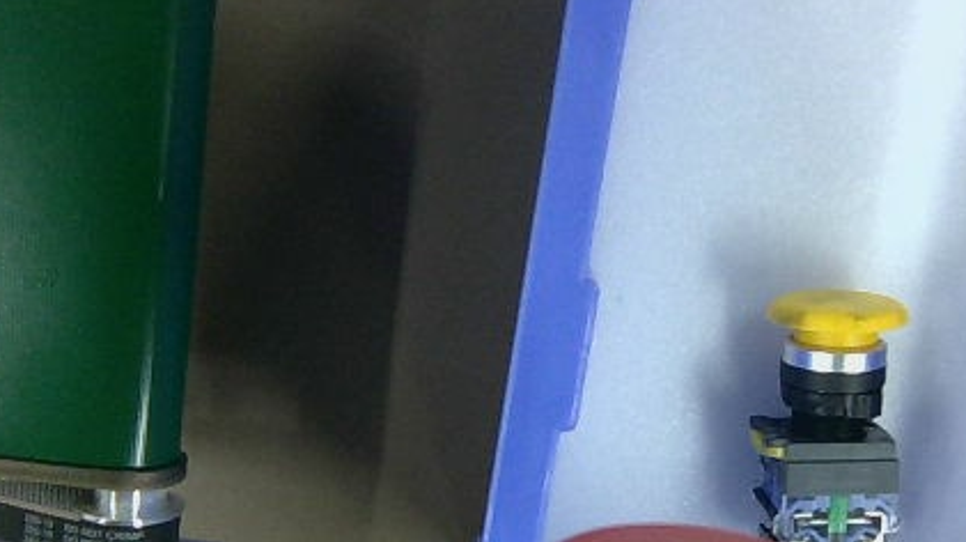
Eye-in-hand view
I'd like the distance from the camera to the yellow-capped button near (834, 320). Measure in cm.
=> 28.7 cm
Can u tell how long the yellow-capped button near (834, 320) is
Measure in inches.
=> 1.4 in
